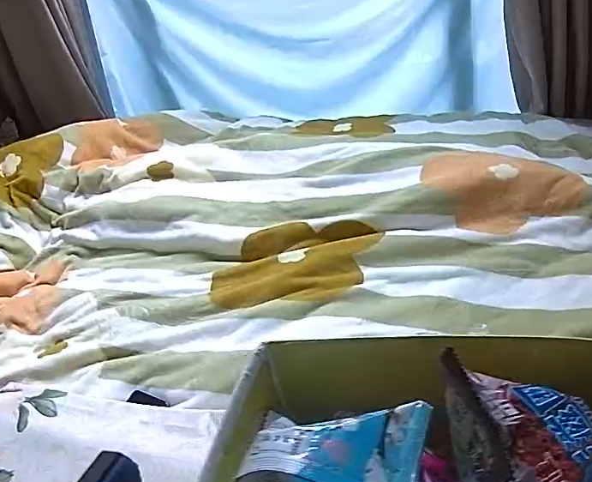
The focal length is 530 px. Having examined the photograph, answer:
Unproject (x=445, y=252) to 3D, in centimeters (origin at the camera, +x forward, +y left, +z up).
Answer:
(81.7, -23.6, -1.6)

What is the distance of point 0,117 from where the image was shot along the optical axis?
1.54 m

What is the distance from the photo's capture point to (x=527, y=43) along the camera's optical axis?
1.11 metres

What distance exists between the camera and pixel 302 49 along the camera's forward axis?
4.731ft

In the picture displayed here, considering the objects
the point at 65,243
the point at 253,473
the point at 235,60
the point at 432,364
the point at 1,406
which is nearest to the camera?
the point at 253,473

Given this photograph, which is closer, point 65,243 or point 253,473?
point 253,473

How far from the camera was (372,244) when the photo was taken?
2.816 feet

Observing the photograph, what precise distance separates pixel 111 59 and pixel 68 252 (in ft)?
2.68

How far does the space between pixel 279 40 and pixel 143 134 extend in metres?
0.47

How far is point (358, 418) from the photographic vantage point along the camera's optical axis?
26.0 centimetres

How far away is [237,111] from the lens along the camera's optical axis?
1.60 m

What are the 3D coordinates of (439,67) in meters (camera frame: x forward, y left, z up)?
(1.375, -0.383, 0.490)

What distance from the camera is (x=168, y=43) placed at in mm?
1523

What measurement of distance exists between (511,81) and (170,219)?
908 millimetres

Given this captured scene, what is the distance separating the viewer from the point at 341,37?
1.40 metres

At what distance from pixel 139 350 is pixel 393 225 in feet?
1.53

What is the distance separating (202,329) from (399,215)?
1.249 feet

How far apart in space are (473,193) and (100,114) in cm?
116.0

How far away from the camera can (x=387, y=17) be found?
1337 millimetres

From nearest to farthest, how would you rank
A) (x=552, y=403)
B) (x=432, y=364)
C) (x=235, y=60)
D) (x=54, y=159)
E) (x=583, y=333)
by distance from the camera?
(x=552, y=403) < (x=432, y=364) < (x=583, y=333) < (x=54, y=159) < (x=235, y=60)

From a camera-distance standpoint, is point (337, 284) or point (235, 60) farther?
point (235, 60)

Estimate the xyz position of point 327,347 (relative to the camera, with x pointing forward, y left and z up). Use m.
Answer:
(0.335, -0.020, -0.068)

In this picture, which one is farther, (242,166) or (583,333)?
(242,166)
